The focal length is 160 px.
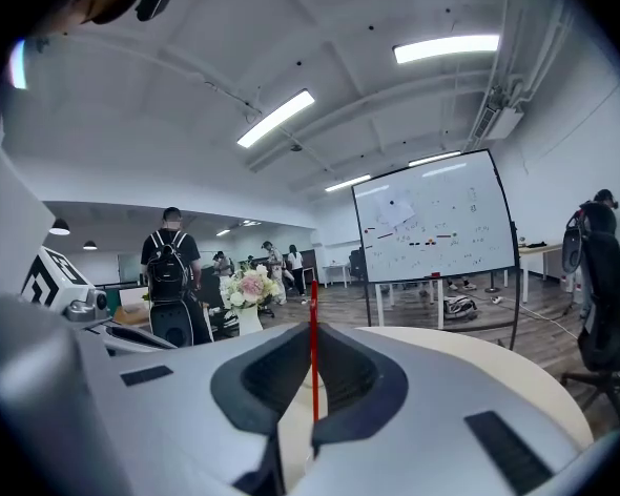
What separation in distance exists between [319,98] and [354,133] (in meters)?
1.100

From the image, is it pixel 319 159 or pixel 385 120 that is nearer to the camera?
pixel 385 120

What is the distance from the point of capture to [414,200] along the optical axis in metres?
1.028

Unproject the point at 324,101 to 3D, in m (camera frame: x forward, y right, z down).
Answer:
(2.017, 0.203, -2.396)

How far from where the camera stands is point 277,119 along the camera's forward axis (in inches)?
61.19

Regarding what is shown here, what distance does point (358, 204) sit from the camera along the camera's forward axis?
1310mm

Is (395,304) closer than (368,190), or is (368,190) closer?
(368,190)

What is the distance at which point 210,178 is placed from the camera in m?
2.582

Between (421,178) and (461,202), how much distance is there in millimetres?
345

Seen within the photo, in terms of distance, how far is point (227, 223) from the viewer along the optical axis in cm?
530.5

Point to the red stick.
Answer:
(313, 343)

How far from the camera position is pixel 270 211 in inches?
145.51

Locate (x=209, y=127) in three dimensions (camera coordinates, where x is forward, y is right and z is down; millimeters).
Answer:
(2123, -1790, -2093)

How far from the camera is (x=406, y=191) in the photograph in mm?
1063

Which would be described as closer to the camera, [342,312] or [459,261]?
[459,261]

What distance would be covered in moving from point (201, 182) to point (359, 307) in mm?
3750

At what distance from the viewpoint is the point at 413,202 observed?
103.4cm

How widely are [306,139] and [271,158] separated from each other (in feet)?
2.925
